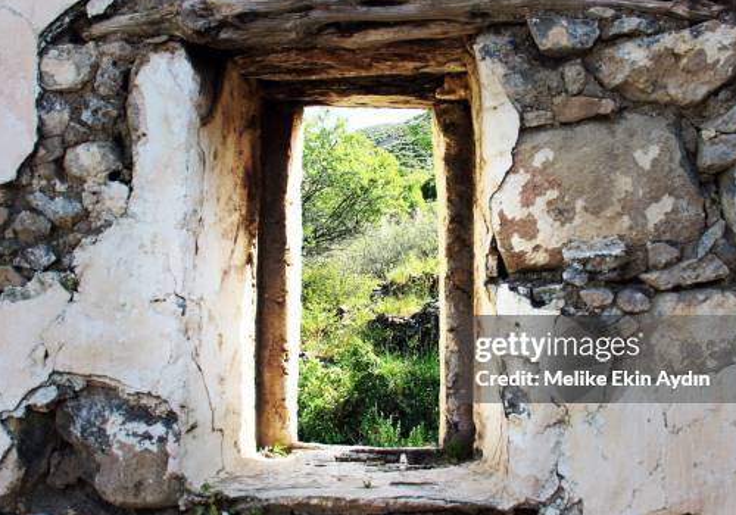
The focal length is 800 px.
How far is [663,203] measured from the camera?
2.07 m

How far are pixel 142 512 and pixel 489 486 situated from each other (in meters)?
0.98

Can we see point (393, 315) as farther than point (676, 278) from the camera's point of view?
Yes

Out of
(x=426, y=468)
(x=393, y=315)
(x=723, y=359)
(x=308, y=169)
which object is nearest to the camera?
(x=723, y=359)

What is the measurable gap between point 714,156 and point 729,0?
436 millimetres

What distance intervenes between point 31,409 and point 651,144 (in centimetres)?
185

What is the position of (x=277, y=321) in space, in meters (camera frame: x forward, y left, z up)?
(3.11, 0.35, -0.25)

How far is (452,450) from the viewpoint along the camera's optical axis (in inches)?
111

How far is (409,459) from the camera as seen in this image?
2849mm

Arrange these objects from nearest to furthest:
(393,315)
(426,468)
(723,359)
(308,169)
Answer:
(723,359) → (426,468) → (393,315) → (308,169)

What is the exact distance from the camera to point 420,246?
11.7m

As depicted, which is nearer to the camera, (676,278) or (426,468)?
(676,278)

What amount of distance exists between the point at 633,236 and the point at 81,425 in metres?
1.59

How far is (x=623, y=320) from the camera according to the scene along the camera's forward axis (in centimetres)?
208

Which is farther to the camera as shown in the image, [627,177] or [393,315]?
[393,315]

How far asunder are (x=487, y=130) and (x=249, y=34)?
73 centimetres

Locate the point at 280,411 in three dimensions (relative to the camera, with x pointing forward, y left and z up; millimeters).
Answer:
(3104, 340, -597)

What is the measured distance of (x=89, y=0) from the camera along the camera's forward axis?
2301 millimetres

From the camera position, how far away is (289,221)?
3.12 meters

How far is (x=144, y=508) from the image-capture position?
2.23 meters

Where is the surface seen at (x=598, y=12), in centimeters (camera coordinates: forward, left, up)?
(211, -61, 65)

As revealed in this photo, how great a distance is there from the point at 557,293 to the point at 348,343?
593cm

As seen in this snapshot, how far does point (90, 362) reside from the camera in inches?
88.6
